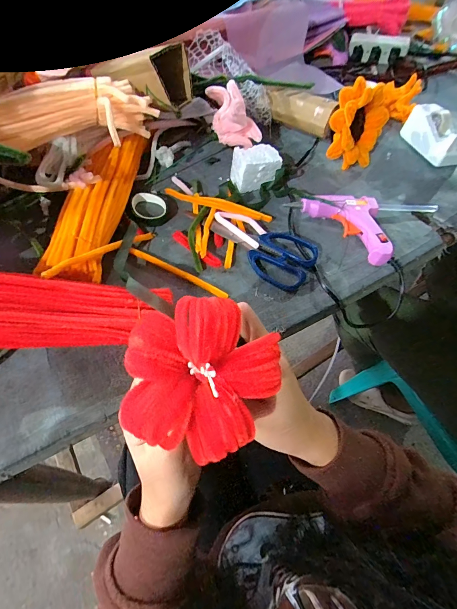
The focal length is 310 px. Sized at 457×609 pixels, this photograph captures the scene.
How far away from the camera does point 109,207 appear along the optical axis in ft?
1.233

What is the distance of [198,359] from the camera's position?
0.617 feet

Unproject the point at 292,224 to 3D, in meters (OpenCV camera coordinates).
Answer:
(0.086, -0.108, 0.421)

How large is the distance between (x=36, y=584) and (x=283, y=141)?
1152 millimetres

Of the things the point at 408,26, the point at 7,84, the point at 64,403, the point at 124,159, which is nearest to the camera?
the point at 64,403

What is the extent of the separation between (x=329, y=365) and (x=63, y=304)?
94.6 centimetres

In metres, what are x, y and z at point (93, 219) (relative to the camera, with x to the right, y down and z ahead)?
(-0.151, -0.095, 0.353)

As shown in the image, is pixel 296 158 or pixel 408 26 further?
pixel 408 26

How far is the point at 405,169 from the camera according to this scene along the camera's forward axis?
0.473 meters

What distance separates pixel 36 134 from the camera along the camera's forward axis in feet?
1.131

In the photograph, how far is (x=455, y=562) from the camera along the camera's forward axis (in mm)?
257

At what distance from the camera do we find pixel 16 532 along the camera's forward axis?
81.7cm

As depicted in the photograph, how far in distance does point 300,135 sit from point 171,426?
0.518 meters

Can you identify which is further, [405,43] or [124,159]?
[405,43]

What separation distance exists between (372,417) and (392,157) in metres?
0.819

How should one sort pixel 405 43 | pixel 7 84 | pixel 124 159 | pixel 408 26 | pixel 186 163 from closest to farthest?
1. pixel 7 84
2. pixel 124 159
3. pixel 186 163
4. pixel 405 43
5. pixel 408 26

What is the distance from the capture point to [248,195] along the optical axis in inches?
17.81

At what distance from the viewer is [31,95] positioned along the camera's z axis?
32.2 cm

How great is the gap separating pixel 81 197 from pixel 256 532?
1.448 ft

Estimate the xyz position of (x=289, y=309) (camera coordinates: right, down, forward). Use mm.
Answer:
(68, 6, 350)

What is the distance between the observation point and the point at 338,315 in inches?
29.97

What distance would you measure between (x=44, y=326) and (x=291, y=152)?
0.442 meters

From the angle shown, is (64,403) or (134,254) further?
(134,254)
